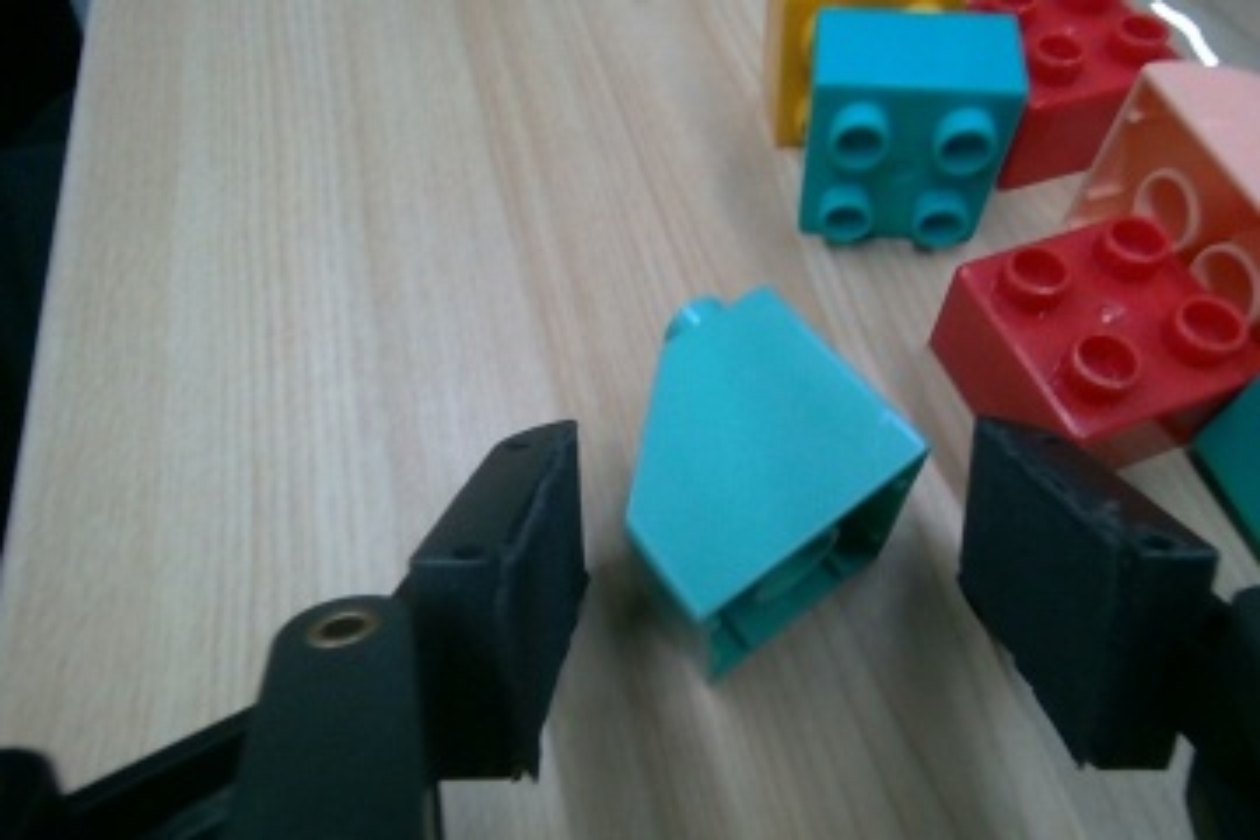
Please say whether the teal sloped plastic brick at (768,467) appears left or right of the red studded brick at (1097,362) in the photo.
left
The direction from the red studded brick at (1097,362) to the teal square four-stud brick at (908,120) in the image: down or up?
up
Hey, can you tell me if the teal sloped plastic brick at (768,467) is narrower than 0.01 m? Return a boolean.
false
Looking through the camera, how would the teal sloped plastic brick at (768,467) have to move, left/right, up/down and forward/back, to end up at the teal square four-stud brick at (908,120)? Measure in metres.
0.024 right, 0.050 up and 0.035 forward
